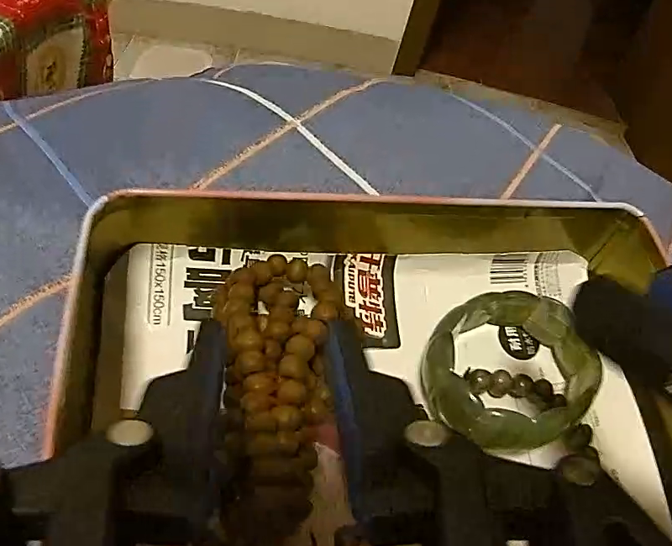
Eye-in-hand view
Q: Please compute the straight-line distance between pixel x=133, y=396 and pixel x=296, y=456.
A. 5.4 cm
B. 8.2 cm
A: A.
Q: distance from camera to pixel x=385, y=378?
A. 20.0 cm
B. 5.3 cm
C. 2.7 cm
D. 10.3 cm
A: D.
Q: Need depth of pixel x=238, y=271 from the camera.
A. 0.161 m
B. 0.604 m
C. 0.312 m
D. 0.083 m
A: A.
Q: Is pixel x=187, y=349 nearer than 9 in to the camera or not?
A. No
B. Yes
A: B.
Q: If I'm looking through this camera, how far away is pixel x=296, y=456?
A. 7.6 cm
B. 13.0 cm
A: B.
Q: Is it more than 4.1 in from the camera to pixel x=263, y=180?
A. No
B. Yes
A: B.
